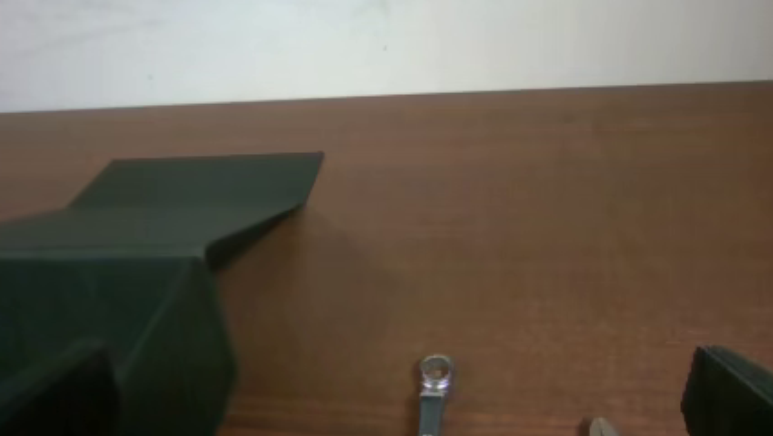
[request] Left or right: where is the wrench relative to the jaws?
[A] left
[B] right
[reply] [B] right
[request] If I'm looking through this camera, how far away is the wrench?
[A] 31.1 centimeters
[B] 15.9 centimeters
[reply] [A] 31.1 centimeters
